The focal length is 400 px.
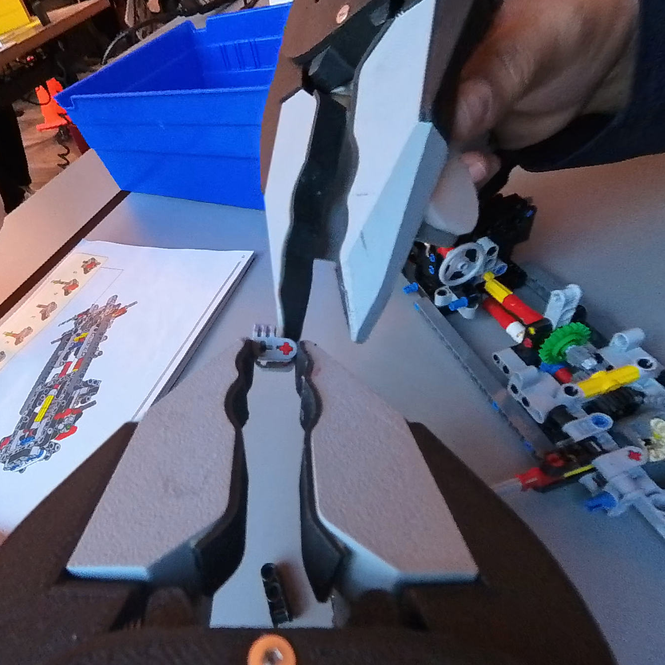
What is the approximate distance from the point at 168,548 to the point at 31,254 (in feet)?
1.529

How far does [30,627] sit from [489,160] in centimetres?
22.1

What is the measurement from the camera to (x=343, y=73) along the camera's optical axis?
0.175m

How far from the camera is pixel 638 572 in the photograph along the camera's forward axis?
154 mm

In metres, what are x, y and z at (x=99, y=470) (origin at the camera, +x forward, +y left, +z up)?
(0.072, 0.048, -0.028)

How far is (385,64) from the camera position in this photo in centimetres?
14.2

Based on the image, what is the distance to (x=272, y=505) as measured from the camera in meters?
0.183

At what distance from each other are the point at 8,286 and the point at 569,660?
18.82 inches

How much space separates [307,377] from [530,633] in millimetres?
72

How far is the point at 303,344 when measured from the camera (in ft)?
0.421

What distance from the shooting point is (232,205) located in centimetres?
39.4

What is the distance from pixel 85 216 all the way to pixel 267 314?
0.307m

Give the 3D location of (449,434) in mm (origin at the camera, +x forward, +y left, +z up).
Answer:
(202, -55, -52)

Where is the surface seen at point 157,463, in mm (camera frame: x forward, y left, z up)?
(76, 37, -28)

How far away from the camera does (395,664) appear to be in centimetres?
4.6

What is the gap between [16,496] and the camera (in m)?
0.194

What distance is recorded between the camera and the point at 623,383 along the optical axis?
0.610ft
